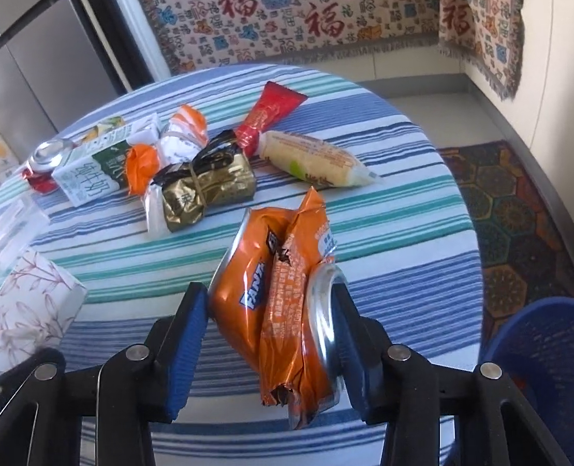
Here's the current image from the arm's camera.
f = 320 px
Based on this photo, what's the distance between point (x=83, y=65) and point (x=237, y=444) (cm)? Use a full sentence. -> Point (x=83, y=65) and point (x=237, y=444) sit about 122.8 centimetres from each other.
Please determine whether point (x=386, y=415) is closer to the camera than point (x=124, y=179). -> yes
camera to point (x=474, y=440) distance pls
Measure in cm. Use a full sentence. -> Looking through the camera, point (x=474, y=440) is about 5.3 centimetres away.
Which one is less deep in the scene, point (x=330, y=185) or point (x=83, y=65)? Use a full sentence. -> When point (x=330, y=185) and point (x=83, y=65) are compared by distance to the camera, the closer is point (x=330, y=185).
I'd like the distance from the camera to point (x=119, y=123). Measure in cm. Use a full sentence. -> From the look of it, point (x=119, y=123) is 29.0 centimetres from the camera.
how far is it point (x=124, y=179) to point (x=474, y=440)
Measure in cm. Use a full sentence. -> A straight line from point (x=124, y=179) to point (x=474, y=440) would be 31.1 centimetres long.
Compute the depth of point (x=237, y=444) in camera coordinates. Measure in cm. Use a full sentence. -> The camera sees point (x=237, y=444) at a depth of 12.7 centimetres.
